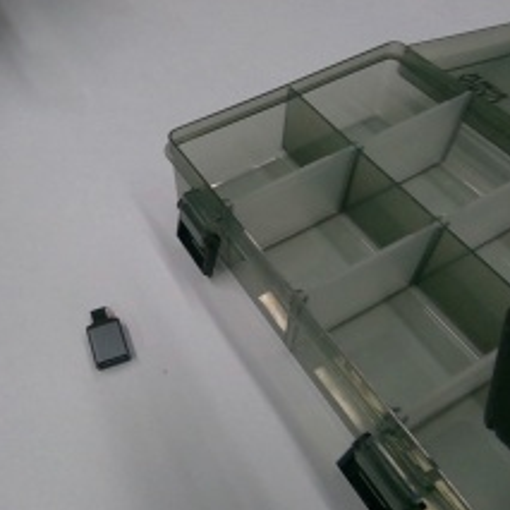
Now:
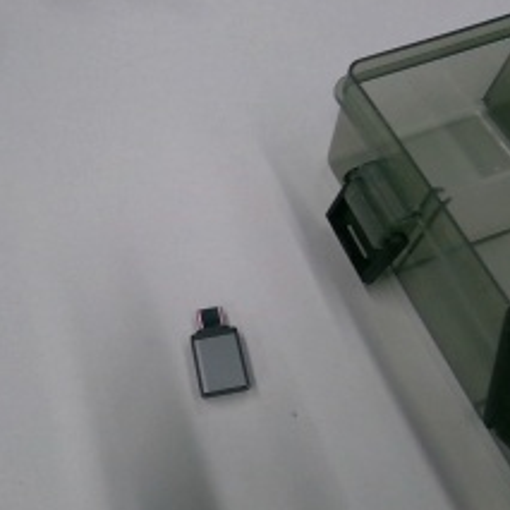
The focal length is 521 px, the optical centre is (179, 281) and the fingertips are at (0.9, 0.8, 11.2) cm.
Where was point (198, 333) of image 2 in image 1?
[91, 325]
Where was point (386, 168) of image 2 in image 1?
[198, 194]
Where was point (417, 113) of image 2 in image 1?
[235, 161]
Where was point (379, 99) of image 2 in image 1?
[191, 154]
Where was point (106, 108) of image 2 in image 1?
[17, 183]
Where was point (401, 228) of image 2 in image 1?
[212, 230]
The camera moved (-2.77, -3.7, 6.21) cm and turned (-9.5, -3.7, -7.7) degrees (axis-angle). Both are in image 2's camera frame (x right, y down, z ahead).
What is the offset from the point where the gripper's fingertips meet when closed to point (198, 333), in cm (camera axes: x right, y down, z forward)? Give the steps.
Same point in image 1: (91, 325)
Lens distortion: small
Without the rotation = (91, 325) rotated by (9.5, 3.7, 7.7) degrees = (126, 229)
Parallax in y = 229 - 333 = -104 px
Pixels from centre = 229 - 281 = -52 px
Depth = (focal length · move down - pixels from centre · move ahead) / parallax = (521 · (-3.7) - (-52) · 6.21) / (-104) = (-1927.7 - (-322.92)) / (-104) = -1604.78 / (-104) = 15.4 cm
Right of the camera = (x - centre x) · depth / focal length = (198 - 179) · 15.4 / 521 = 0.6 cm
Down from the camera = (y - centre y) · depth / focal length = (333 - 281) · 15.4 / 521 = 1.5 cm
Offset = (right, down, depth) - fingertips = (0.6, 1.5, 15.4) - (0.9, 0.8, 11.2) = (-0.3, 0.7, 4.2) cm
Would closing now pinch that exact spot? no
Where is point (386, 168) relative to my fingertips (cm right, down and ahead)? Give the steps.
Same point in image 1: (198, 194)
Lens distortion: small
Without the rotation = (198, 194) rotated by (9.5, 3.7, 7.7) degrees = (251, 107)
Parallax in x = 251 - 386 = -135 px
Pixels from centre = 251 - 179 = 72 px
Depth = (focal length · move right - pixels from centre · move ahead) / parallax = (521 · (-2.77) - 72 · 6.21) / (-135) = (-1443.17 - 447.12) / (-135) = -1890.29 / (-135) = 14.0 cm
Right of the camera = (x - centre x) · depth / focal length = (386 - 179) · 14.0 / 521 = 5.6 cm
Down from the camera = (y - centre y) · depth / focal length = (168 - 281) · 14.0 / 521 = -3.0 cm
Offset = (right, down, depth) - fingertips = (5.6, -3.0, 14.0) - (0.9, 0.8, 11.2) = (4.7, -3.8, 2.8) cm
Would closing now pinch that exact spot? no
